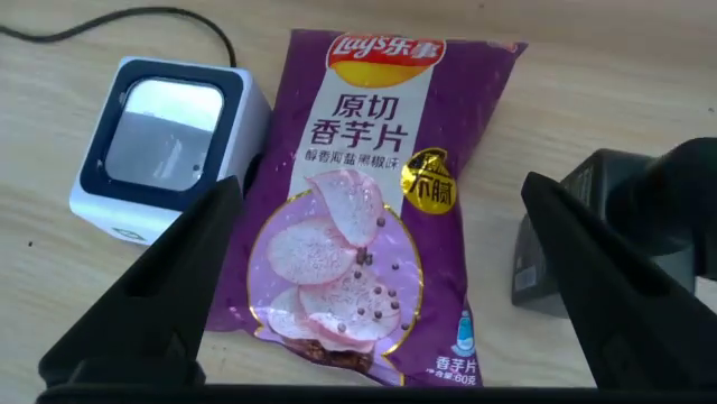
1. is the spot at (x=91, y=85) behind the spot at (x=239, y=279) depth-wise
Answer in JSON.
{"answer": true}
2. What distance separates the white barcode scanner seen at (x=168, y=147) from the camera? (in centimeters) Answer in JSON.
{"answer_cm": 22.7}
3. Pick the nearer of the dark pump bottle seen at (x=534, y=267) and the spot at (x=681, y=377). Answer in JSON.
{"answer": "spot at (x=681, y=377)"}
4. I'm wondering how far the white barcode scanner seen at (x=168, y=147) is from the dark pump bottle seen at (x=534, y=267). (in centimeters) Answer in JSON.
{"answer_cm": 23.0}
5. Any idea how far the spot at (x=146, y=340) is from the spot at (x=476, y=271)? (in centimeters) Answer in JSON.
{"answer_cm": 21.9}
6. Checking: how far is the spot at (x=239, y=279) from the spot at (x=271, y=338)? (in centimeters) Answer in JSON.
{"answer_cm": 3.7}
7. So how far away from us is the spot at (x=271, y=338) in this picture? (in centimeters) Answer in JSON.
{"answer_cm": 20.0}
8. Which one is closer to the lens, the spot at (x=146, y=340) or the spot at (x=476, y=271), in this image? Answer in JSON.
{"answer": "spot at (x=146, y=340)"}
